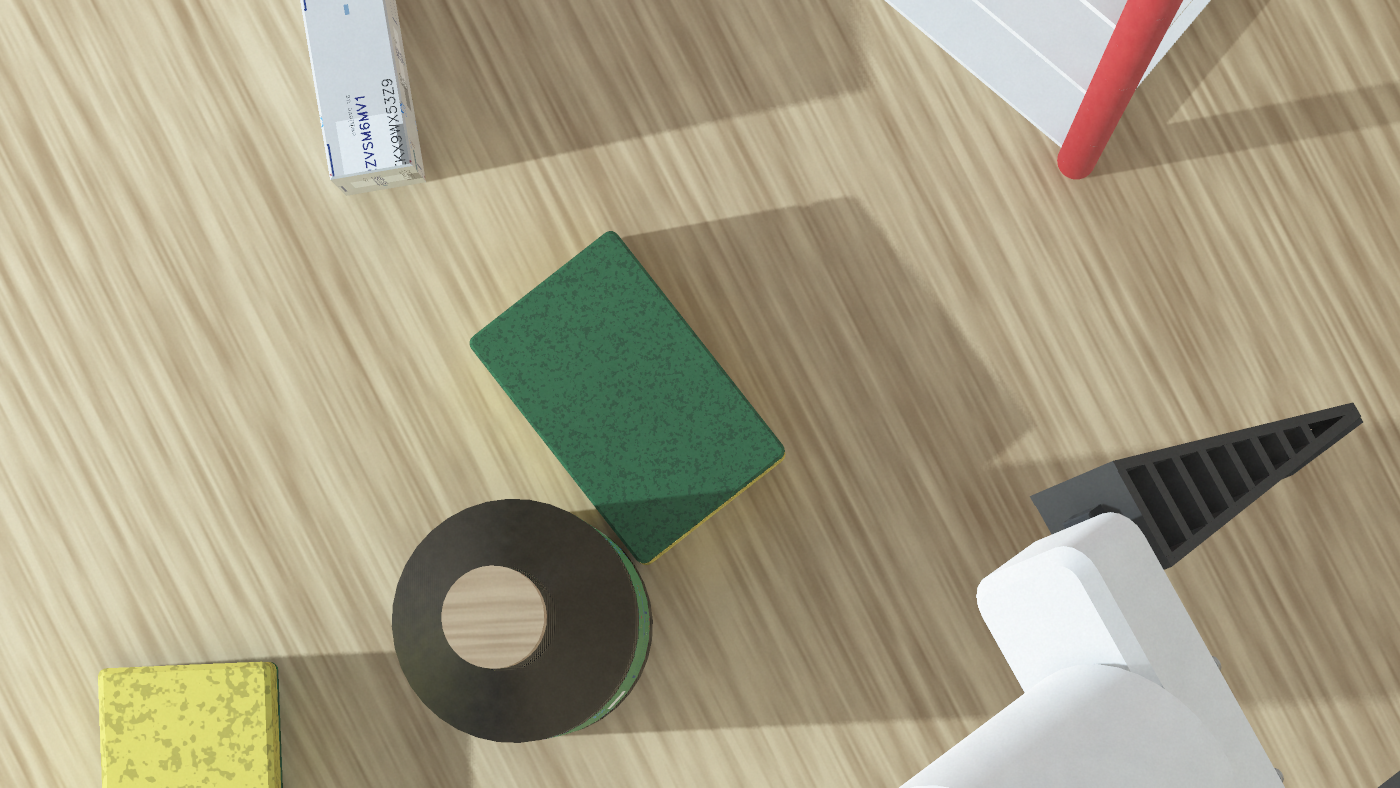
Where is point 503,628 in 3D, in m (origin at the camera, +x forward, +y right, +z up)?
(1.711, -0.057, -0.068)

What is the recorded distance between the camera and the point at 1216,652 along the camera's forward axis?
2006mm

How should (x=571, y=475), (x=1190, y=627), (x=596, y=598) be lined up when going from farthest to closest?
(x=571, y=475), (x=596, y=598), (x=1190, y=627)

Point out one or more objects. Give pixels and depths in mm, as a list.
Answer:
- sponge (628, 398): 1978 mm

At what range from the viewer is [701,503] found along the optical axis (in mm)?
1976

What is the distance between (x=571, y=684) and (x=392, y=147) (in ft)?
0.781

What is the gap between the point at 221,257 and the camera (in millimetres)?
2020

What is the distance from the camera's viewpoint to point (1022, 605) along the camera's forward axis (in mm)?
1536

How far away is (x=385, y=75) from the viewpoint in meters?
1.954

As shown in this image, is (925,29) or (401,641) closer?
(401,641)

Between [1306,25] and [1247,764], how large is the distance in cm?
53.6

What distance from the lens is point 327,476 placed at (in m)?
2.015

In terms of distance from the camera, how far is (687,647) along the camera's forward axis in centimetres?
201.0

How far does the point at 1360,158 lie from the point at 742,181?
0.212 meters

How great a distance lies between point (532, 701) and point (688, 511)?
0.193 metres

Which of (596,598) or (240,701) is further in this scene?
(240,701)

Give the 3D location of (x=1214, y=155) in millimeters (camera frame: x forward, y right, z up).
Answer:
(2014, 177, 82)

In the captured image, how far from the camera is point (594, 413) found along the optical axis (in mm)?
1978
